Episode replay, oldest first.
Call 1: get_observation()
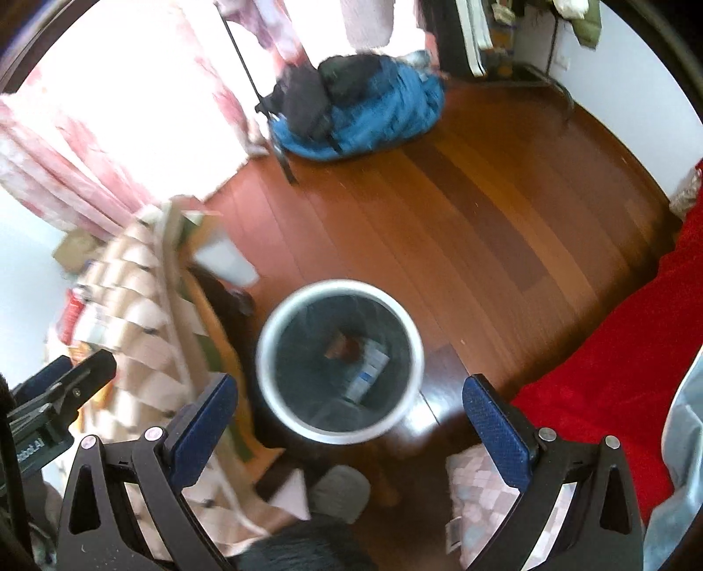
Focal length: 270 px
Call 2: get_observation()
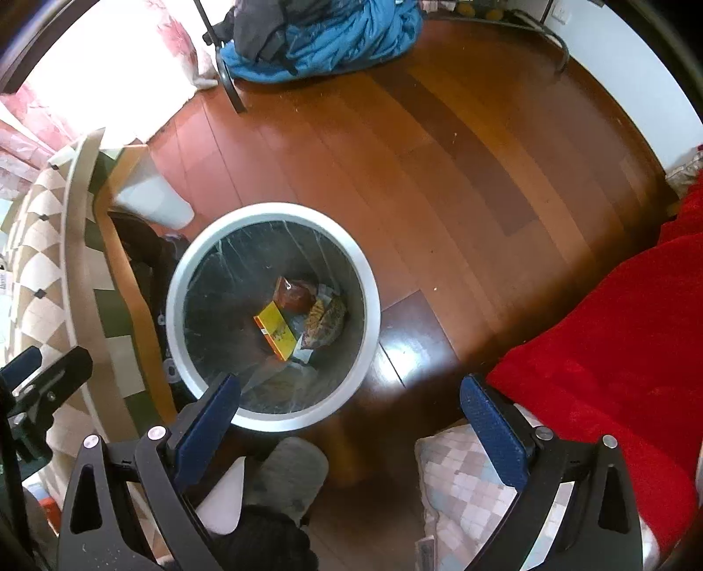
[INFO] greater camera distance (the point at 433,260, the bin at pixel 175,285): point at 433,260
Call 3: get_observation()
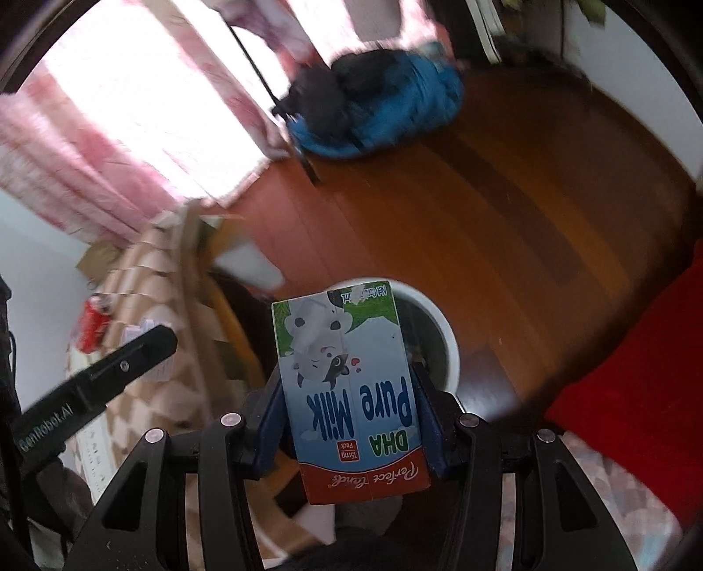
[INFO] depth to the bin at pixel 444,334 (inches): 13.2
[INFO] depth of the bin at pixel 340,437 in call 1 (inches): 13.9
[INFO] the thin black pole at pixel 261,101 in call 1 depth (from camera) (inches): 29.3
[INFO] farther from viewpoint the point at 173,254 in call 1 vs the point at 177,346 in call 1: point at 173,254 in call 1
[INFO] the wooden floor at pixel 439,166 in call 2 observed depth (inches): 22.0
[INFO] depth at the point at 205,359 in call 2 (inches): 12.1
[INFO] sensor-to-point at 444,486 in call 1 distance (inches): 20.2
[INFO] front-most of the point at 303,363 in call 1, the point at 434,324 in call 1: point at 303,363 in call 1
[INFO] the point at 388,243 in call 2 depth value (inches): 21.5
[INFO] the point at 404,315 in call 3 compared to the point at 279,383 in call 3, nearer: point at 279,383 in call 3
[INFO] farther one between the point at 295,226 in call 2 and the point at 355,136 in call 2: point at 355,136 in call 2
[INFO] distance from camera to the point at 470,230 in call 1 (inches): 27.8
